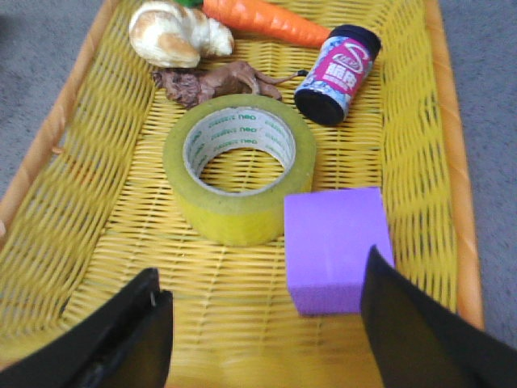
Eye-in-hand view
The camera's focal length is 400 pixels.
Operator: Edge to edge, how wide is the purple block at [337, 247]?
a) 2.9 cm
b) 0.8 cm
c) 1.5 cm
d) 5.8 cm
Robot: d
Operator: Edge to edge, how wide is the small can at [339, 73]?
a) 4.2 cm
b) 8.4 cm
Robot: a
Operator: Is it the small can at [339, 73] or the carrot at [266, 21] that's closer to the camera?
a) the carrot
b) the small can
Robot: b
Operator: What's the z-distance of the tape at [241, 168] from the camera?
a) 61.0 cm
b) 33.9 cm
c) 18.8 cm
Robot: b
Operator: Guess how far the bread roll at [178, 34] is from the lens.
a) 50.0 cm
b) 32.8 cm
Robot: b
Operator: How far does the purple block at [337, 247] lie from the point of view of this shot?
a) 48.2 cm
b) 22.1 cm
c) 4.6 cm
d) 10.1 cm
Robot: b
